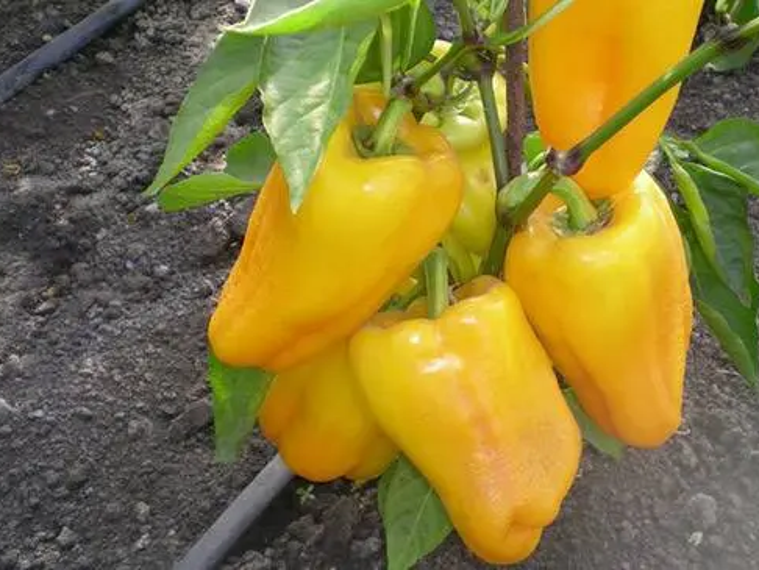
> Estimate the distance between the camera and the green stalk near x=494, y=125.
0.740 meters
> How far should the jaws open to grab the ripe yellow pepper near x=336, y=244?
0.063 meters
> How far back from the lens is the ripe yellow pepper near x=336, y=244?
0.680 meters
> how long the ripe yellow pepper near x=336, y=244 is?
0.118 meters
